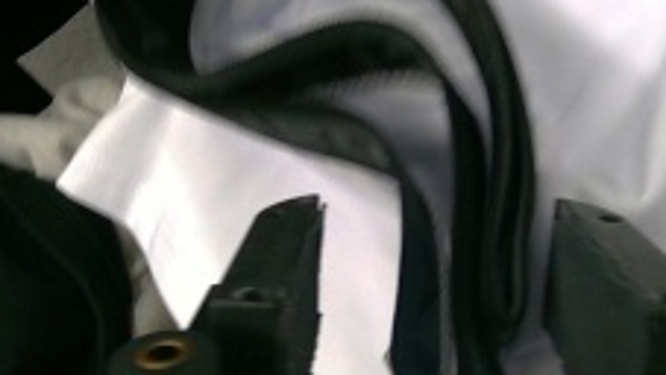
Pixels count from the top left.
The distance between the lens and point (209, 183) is 0.200 metres.
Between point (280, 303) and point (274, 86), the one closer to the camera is point (280, 303).
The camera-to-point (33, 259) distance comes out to 0.282 metres.
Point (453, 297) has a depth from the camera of 0.109 metres.
